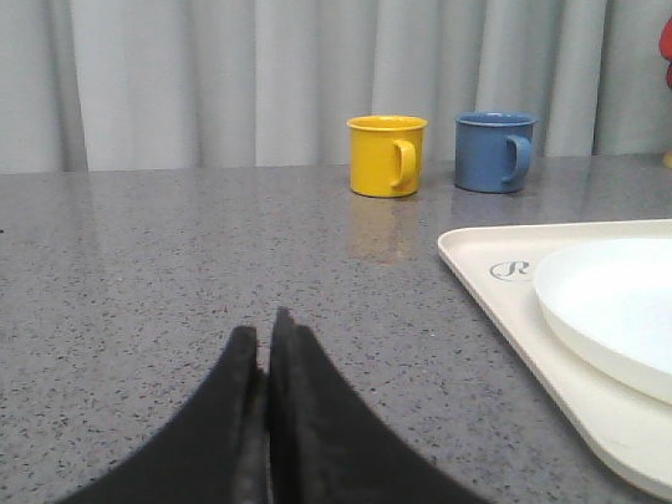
Measure the width of the blue mug from the image. Tell me briefly.
=> roughly 2.8 inches
Estimate the distance from the camera to the blue mug. Answer in a sentence.
=> It's about 22.1 inches away.
